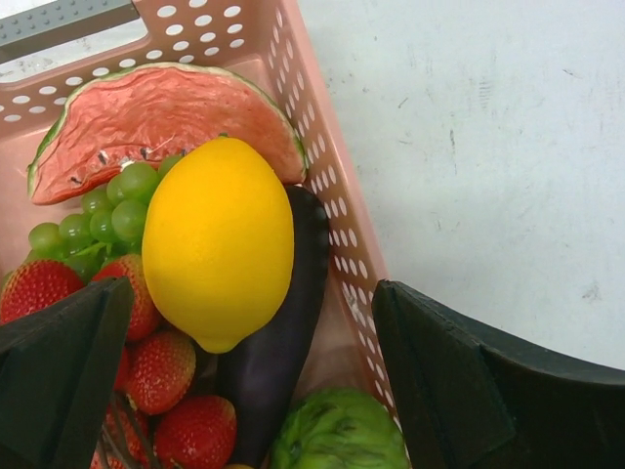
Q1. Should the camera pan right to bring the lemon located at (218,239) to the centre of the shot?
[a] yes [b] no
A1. [b]

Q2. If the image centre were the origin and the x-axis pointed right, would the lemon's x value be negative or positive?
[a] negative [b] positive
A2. [a]

